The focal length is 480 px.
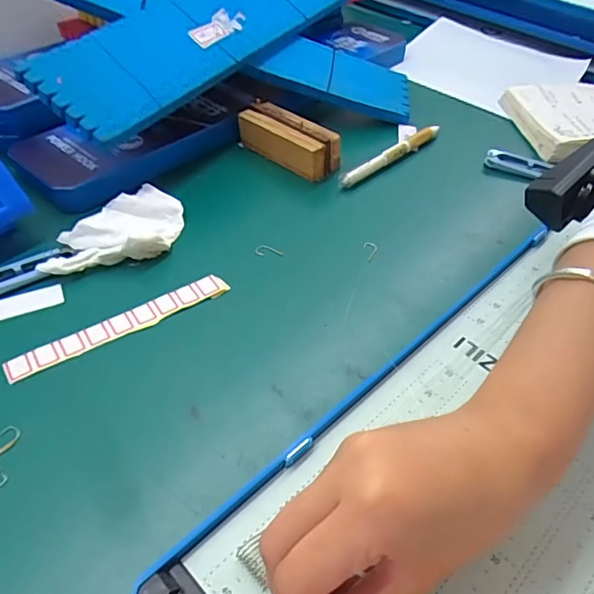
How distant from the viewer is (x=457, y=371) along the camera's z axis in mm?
278

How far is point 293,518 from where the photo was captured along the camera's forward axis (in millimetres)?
160

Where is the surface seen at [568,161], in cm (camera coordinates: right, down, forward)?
(17.8, -8.7, 30.3)

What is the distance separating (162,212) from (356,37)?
15.05 inches

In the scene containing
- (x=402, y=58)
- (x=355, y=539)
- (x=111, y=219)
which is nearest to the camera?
(x=355, y=539)

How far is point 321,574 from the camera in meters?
0.145

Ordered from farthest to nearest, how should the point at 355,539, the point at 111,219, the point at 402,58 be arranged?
1. the point at 402,58
2. the point at 111,219
3. the point at 355,539

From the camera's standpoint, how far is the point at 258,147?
0.460 meters

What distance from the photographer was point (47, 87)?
36.8 centimetres

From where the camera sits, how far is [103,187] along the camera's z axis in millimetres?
402

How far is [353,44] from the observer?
0.599 m

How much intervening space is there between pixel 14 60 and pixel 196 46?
0.178 meters

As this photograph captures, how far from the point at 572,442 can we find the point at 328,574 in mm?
110

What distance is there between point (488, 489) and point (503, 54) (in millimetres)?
636

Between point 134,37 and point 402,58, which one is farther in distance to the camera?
point 402,58

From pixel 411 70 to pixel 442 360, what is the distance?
0.496 meters

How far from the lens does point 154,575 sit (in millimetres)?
203

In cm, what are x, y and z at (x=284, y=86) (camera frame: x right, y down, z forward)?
(-0.8, -19.6, 47.8)

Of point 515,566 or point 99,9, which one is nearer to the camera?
point 515,566

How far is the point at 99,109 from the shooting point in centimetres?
37.0

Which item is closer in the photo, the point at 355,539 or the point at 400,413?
the point at 355,539

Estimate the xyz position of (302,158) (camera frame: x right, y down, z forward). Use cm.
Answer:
(0.7, -11.6, 42.5)

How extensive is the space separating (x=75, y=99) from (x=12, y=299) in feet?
0.482
